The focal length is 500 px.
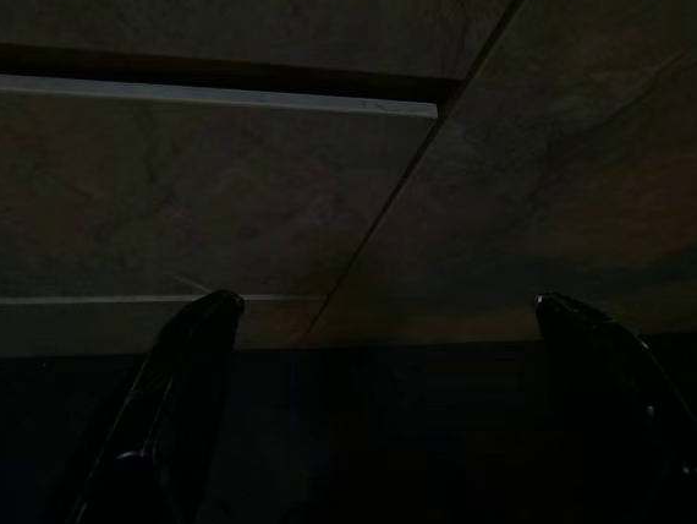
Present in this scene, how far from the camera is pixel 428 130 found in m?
0.200

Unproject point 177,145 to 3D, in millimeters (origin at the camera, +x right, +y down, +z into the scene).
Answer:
(-68, -46, 196)

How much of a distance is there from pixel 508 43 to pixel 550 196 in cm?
12.9

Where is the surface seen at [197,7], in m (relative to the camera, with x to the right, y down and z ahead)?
(-0.042, -0.071, 0.136)

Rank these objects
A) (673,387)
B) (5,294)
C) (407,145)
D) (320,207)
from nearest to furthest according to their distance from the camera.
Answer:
(673,387) < (407,145) < (320,207) < (5,294)

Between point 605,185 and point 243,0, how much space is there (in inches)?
8.22

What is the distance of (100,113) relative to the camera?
174mm

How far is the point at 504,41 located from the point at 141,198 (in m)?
0.174

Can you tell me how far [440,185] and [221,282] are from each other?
0.625ft

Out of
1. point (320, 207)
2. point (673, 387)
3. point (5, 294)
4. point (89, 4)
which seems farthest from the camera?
point (5, 294)

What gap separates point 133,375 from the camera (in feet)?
0.266

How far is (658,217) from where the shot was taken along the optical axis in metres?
0.306

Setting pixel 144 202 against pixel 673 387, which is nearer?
pixel 673 387

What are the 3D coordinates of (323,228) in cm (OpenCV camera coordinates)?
(-1.4, -1.9, 28.6)

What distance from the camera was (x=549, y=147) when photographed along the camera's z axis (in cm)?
21.9

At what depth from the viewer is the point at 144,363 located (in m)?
0.082

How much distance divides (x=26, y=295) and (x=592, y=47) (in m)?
0.389

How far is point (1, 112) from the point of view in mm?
169

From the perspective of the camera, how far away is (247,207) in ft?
0.830

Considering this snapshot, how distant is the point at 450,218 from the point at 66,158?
0.638 feet

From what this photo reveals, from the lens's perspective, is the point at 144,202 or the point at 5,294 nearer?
the point at 144,202

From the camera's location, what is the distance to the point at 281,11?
0.139 m
